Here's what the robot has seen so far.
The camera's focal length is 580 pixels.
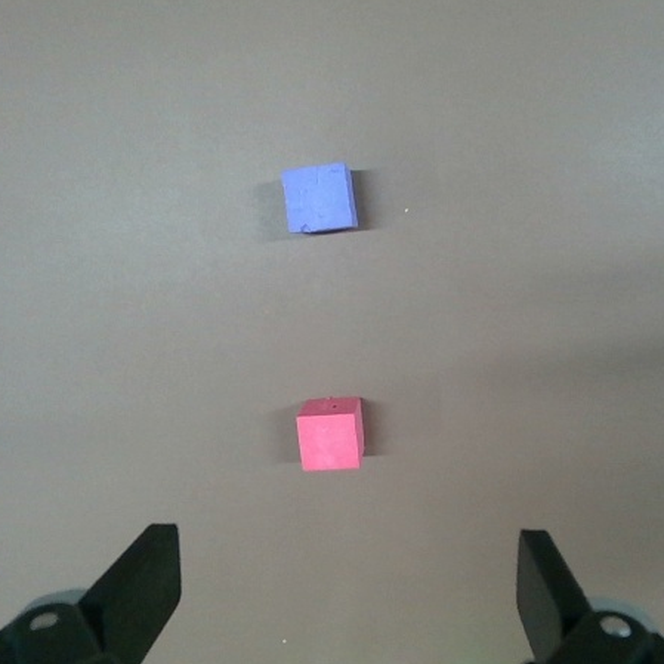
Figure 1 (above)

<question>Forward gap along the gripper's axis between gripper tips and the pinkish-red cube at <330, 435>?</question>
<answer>416 millimetres</answer>
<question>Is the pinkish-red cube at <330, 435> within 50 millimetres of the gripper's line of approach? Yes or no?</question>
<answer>no</answer>
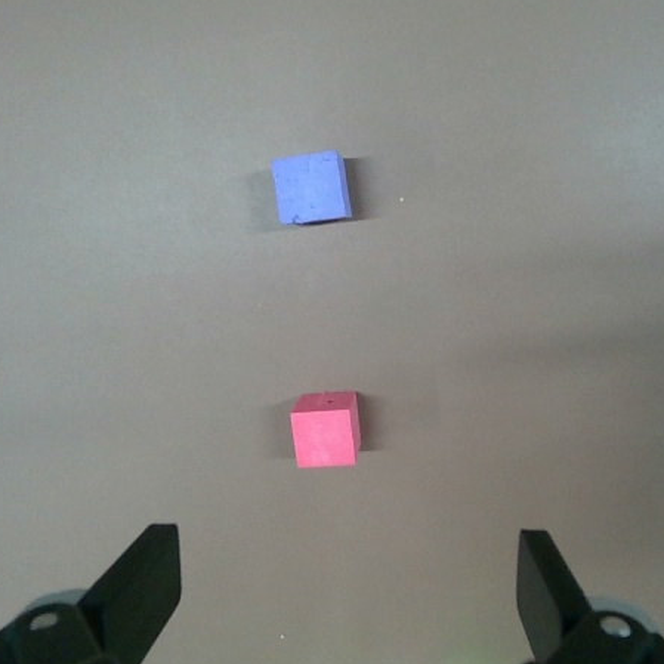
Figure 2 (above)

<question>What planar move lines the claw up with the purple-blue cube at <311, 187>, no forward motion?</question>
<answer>left 59 millimetres and up 174 millimetres</answer>
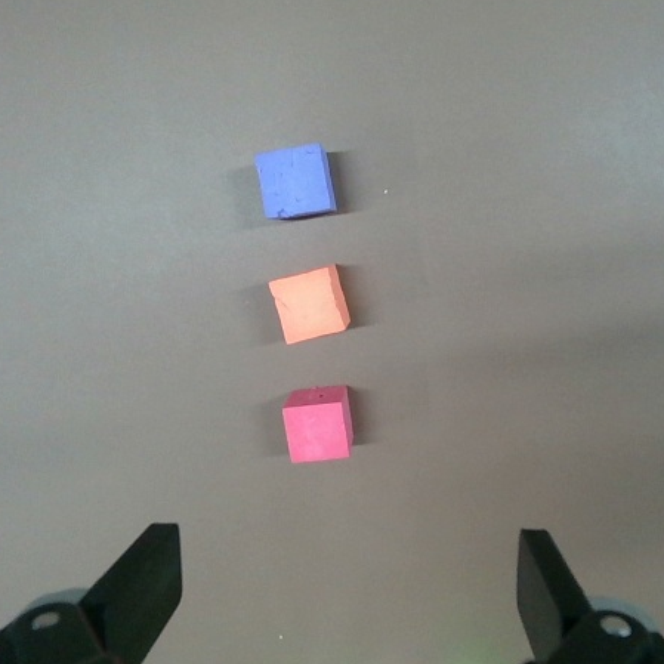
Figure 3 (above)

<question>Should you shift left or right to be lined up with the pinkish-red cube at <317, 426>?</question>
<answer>left</answer>
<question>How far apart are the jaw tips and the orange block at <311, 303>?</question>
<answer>395 millimetres</answer>
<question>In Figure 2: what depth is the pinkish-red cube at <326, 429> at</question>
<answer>571 millimetres</answer>
